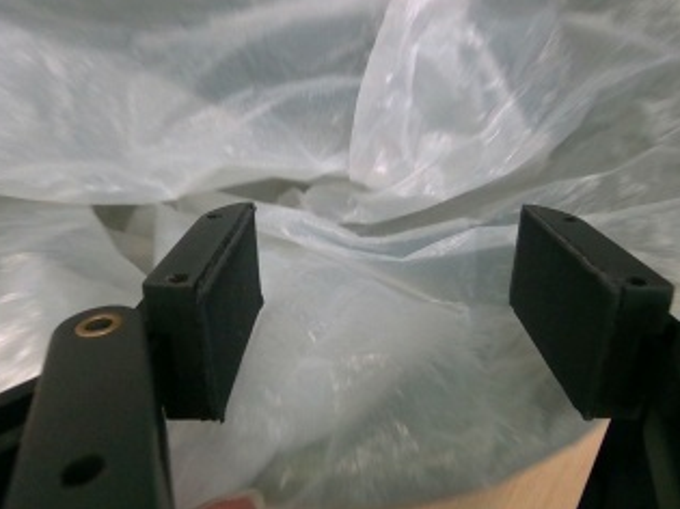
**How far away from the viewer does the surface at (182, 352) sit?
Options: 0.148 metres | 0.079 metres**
0.079 metres

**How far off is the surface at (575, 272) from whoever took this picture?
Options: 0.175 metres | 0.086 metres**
0.086 metres

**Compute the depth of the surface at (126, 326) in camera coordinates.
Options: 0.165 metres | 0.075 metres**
0.075 metres

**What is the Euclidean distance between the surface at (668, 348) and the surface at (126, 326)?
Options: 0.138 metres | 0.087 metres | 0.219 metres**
0.087 metres

